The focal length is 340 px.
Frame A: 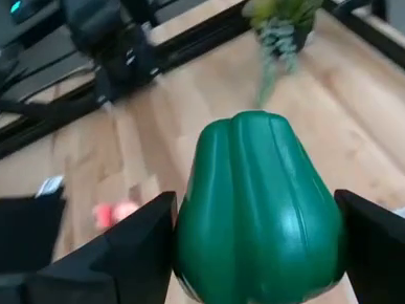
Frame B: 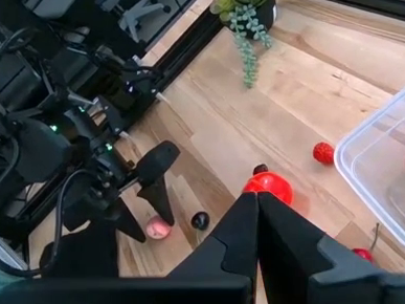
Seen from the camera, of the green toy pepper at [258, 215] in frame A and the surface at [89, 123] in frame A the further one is the surface at [89, 123] in frame A.
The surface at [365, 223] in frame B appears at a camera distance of thirty-three centimetres.
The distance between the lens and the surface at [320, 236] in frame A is eight centimetres.
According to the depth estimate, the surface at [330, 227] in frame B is thirty-six centimetres from the camera.
